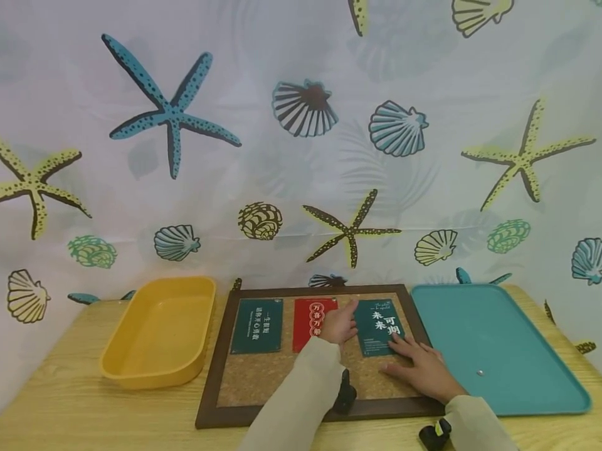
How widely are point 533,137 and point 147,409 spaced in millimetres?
796

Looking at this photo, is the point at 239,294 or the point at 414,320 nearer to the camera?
the point at 414,320

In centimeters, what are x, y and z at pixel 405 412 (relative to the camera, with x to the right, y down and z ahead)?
(15.9, 31.7, 47.3)

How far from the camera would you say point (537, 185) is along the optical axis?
55.7 cm

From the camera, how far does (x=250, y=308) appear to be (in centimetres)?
67.3

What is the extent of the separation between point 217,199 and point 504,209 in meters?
0.543

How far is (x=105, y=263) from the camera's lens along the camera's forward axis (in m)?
0.667

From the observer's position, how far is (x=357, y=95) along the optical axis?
1.502 ft

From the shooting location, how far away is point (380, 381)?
0.517 metres

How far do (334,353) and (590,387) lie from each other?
1.437ft

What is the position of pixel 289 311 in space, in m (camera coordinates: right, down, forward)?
(-0.024, 0.200, 0.661)

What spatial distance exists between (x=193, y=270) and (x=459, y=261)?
0.580m

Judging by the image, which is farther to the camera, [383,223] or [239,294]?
[239,294]

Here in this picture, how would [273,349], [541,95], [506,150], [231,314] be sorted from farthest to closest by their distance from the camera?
[231,314]
[273,349]
[506,150]
[541,95]

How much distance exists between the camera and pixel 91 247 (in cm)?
64.1

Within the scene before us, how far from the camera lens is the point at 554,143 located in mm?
505

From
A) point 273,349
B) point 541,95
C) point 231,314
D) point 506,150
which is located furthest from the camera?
point 231,314

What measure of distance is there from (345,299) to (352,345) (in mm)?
123

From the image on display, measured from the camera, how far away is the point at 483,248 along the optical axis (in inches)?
25.83

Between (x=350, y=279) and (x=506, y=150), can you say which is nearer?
(x=506, y=150)

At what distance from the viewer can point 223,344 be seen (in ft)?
1.961

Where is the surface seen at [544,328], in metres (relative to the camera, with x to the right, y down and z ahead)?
(0.494, 0.233, 0.614)

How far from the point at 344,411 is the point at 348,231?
1.092ft
